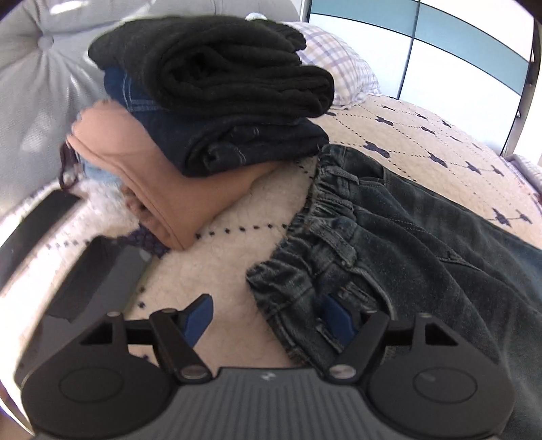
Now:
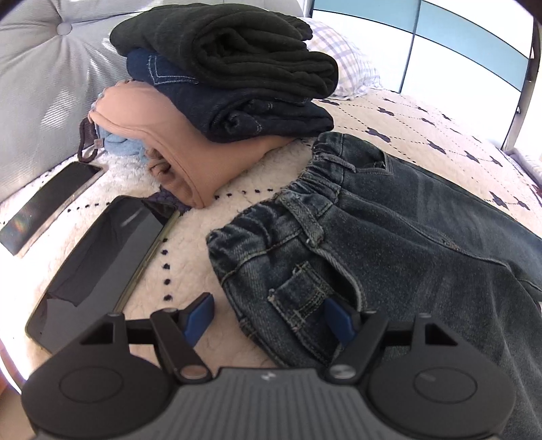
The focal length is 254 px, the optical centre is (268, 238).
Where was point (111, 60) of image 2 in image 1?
[92, 75]
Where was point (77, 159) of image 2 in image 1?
[58, 185]
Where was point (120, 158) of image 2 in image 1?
[101, 185]
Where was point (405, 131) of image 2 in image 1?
[405, 143]
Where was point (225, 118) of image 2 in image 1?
[203, 151]
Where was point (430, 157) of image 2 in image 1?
[431, 173]
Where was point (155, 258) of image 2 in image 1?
[133, 311]
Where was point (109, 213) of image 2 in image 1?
[89, 253]
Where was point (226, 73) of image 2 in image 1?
[201, 100]
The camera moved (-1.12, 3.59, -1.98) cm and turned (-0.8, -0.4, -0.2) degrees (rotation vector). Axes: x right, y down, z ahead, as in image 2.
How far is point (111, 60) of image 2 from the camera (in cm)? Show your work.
Match in image 1: (92, 75)
Lens distortion: too large to triangulate
Estimated depth ≈ 27.7 cm
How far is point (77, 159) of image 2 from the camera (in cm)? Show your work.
Match in image 1: (58, 185)
Lens distortion: too large to triangulate
Estimated depth ≈ 28.0 cm
